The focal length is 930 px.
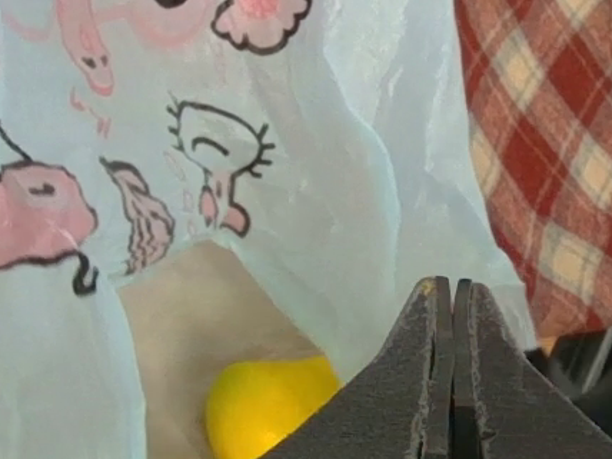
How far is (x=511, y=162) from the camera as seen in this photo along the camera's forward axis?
55.6 cm

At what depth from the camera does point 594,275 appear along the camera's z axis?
55.6 centimetres

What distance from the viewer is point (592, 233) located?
0.58 metres

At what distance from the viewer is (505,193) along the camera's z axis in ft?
1.78

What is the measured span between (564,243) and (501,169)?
0.06m

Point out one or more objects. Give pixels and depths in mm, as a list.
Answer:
- fruit (268, 406): 379 mm

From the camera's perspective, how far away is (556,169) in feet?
1.92

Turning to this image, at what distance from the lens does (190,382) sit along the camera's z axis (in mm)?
410

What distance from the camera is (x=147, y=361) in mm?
400

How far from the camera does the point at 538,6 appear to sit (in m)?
0.60

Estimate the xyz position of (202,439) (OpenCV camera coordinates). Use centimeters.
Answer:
(-4.1, 8.8, 40.7)

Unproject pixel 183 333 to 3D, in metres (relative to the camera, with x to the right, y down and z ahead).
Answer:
(-0.050, 0.044, 0.413)
